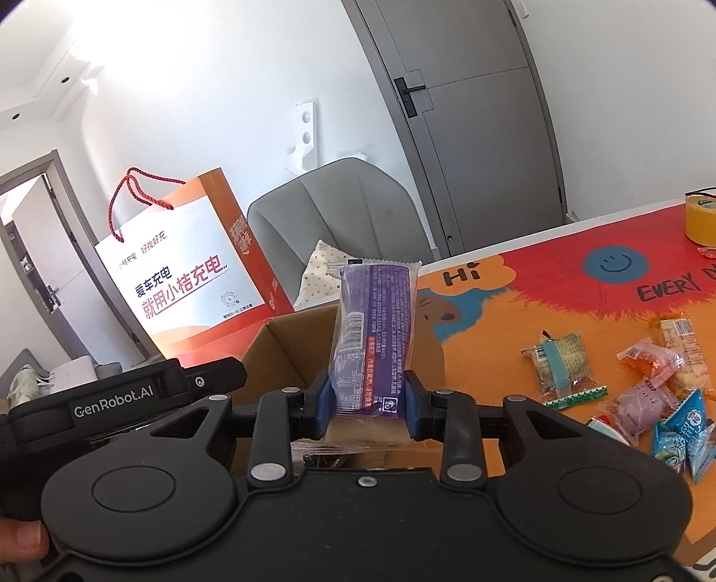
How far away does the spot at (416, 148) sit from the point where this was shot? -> about 170.9 cm
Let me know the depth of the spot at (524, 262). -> about 43.1 cm
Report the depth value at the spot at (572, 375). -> about 23.3 cm
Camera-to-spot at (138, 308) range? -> about 40.2 cm
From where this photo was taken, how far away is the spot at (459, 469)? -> about 5.8 cm
